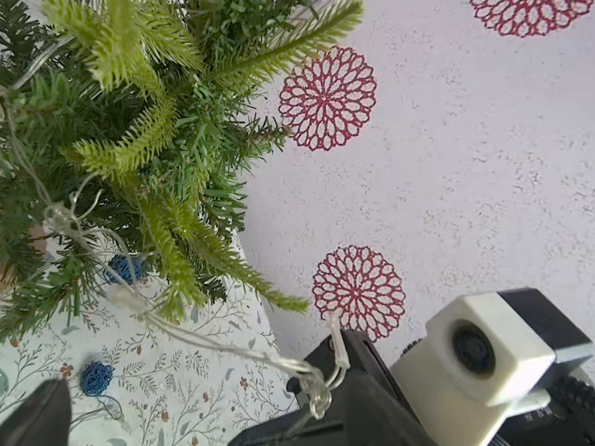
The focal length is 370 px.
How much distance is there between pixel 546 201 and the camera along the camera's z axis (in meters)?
0.668

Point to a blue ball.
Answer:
(125, 269)

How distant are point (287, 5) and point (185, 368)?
46.7cm

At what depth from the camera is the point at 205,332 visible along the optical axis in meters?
0.563

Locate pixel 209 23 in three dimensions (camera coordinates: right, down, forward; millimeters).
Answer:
(-48, -103, 189)

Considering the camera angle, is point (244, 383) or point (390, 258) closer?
point (244, 383)

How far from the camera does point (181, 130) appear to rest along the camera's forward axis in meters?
0.194

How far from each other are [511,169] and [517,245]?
0.374ft

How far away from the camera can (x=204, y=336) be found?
55.8cm

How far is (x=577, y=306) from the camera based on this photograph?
0.659 metres

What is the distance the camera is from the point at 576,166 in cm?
65.2

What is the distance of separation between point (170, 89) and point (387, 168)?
0.611m

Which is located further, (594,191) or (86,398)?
(594,191)

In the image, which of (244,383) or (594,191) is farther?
(594,191)

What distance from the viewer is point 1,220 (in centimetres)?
17.5

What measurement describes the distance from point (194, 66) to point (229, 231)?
3.86 inches

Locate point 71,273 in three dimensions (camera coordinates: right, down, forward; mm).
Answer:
(-147, 31, 219)

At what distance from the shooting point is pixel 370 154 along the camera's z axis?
0.767 metres
